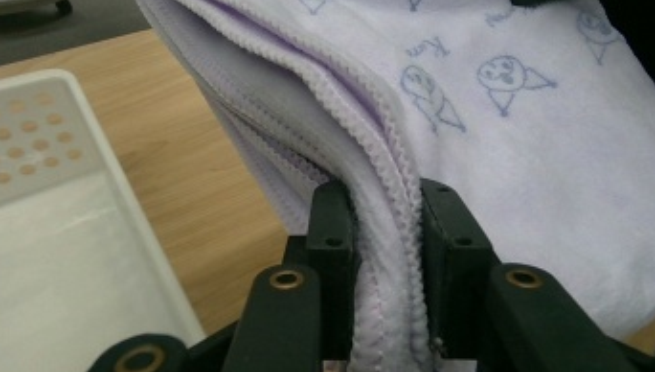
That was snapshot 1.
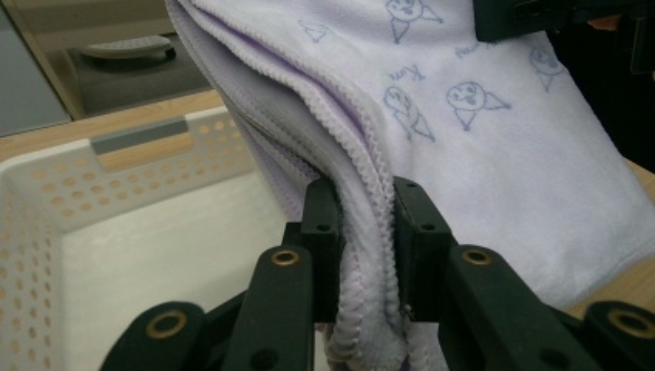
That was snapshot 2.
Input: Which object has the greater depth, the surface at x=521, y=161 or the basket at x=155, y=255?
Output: The basket at x=155, y=255.
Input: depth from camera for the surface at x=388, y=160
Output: Approx. 0.104 metres.
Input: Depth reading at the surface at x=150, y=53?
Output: Approx. 1.664 metres.
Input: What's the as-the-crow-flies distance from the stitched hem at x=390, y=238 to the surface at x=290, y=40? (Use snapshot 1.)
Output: Approx. 0.051 metres.
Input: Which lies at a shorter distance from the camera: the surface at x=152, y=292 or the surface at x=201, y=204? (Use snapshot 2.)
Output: The surface at x=152, y=292.
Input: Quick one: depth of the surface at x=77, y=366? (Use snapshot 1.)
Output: Approx. 0.223 metres.
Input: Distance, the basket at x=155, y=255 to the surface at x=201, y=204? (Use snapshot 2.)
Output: Approx. 0.065 metres.
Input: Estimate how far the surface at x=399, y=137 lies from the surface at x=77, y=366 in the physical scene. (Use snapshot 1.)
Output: Approx. 0.223 metres.
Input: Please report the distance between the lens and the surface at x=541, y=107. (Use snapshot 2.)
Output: Approx. 0.167 metres.
